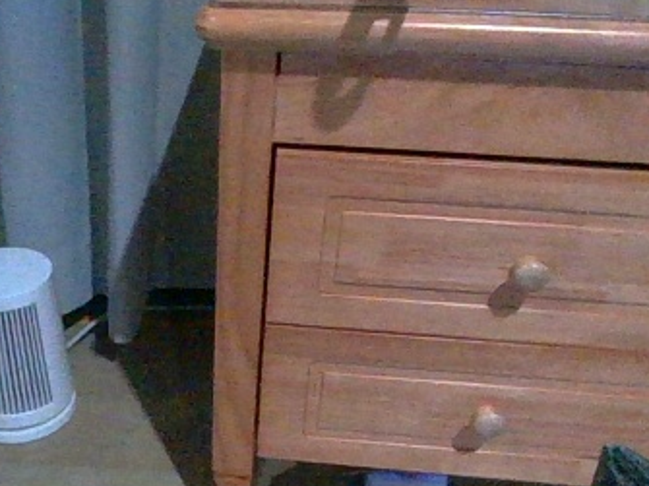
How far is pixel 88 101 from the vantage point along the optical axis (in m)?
0.87

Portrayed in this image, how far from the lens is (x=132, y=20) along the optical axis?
79.6cm

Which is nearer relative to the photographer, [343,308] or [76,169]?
[343,308]

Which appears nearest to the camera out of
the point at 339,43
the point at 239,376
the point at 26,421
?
the point at 339,43

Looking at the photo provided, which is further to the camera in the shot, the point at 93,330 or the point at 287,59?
the point at 93,330

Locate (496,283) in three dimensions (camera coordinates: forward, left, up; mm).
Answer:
(602, -127, -31)

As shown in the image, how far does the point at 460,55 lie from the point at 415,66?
0.03 metres

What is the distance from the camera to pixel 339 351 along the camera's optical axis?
631mm

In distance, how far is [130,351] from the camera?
97.5cm

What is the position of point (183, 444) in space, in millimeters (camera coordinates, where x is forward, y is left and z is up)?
(835, 157, -224)

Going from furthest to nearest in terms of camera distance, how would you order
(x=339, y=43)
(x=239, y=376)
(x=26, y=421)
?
(x=26, y=421)
(x=239, y=376)
(x=339, y=43)

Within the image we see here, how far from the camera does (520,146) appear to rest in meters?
0.55

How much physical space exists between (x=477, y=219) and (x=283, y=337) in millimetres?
175

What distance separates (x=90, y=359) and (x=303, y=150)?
52.8 centimetres

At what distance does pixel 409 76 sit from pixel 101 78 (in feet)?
1.48

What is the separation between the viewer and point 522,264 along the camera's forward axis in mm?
593

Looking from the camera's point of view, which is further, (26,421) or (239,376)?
(26,421)

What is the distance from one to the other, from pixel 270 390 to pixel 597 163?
1.006 ft

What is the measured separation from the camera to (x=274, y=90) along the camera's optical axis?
52.7cm

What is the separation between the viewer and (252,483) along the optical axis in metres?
0.79

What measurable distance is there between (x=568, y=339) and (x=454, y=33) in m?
0.26

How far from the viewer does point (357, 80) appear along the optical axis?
526 millimetres

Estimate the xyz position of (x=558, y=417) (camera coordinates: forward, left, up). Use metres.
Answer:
(0.664, -0.193, -0.146)
